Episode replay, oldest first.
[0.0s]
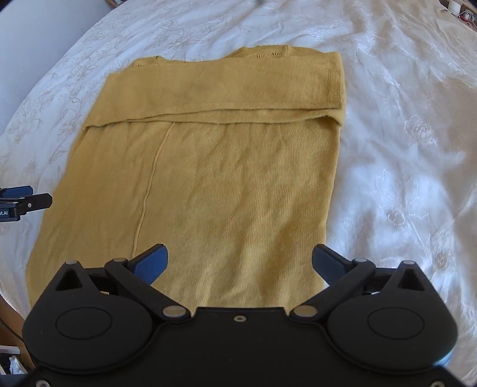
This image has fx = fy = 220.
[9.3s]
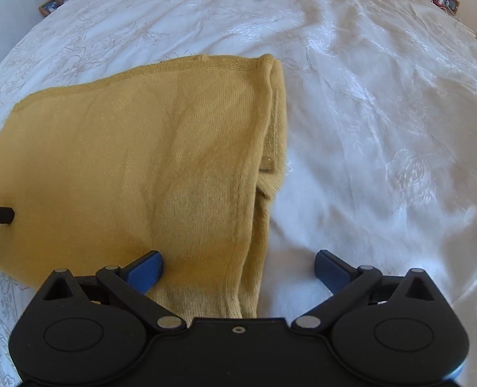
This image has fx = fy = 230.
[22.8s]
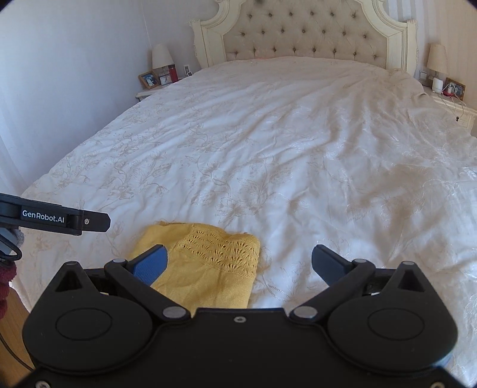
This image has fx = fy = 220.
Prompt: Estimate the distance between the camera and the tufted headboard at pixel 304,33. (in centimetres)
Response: 127

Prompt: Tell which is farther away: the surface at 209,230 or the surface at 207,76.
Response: surface at 207,76

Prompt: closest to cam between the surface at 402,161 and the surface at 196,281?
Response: surface at 196,281

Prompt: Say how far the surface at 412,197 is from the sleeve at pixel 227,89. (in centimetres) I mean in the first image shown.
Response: 25

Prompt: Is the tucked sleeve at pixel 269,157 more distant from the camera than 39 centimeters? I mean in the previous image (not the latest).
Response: no

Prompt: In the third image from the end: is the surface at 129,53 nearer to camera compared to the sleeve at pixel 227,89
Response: no

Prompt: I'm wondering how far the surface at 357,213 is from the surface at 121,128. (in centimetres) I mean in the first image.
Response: 32

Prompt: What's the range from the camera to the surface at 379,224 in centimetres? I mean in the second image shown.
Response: 14

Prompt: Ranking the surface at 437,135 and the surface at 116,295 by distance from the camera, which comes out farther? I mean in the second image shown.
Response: surface at 437,135

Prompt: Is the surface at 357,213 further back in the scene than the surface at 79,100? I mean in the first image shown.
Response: no

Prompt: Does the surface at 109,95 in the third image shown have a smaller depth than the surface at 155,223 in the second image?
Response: no

